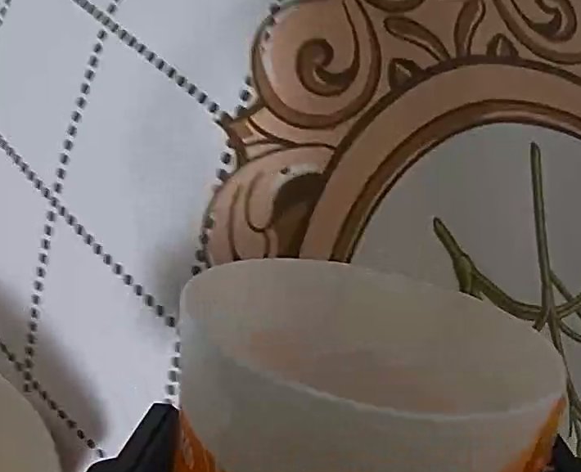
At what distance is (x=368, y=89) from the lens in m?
0.150

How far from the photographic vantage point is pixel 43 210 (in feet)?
0.546

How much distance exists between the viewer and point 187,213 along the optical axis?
15.8 cm

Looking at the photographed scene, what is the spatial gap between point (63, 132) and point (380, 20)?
115mm

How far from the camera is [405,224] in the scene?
0.148 m

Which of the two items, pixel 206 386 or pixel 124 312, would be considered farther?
pixel 124 312

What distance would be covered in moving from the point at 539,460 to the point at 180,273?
11.8cm

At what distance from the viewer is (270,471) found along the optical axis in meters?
0.075

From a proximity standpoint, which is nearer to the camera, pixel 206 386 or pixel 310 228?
pixel 206 386

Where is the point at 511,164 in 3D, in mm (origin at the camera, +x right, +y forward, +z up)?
(67, 142, 23)

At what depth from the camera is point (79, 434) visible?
0.170m

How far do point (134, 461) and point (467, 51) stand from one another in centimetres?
14.5

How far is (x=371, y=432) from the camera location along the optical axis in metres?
0.070

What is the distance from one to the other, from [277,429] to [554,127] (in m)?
0.125

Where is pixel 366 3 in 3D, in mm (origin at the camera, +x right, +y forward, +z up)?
(23, 149, 76)

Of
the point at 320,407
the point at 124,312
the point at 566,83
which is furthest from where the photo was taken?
the point at 124,312

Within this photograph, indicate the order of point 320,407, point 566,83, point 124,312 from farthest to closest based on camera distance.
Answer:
point 124,312 → point 566,83 → point 320,407

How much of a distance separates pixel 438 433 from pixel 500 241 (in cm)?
8.9

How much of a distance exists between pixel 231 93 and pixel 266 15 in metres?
0.029

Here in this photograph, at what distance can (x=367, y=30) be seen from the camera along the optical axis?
149 millimetres

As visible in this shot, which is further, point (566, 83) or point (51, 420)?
point (51, 420)

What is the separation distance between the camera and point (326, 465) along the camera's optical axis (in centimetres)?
7.2

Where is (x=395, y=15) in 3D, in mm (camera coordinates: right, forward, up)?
(32, 148, 71)
